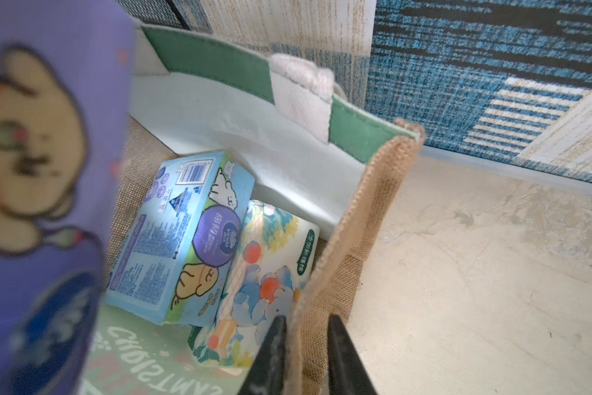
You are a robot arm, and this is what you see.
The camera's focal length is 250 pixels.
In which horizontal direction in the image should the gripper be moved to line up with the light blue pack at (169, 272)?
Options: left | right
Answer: left
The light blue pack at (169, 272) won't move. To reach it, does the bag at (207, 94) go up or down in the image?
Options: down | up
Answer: down
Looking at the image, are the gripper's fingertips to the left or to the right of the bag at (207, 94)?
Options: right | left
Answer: right
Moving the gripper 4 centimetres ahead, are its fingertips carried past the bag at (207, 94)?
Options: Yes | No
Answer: No
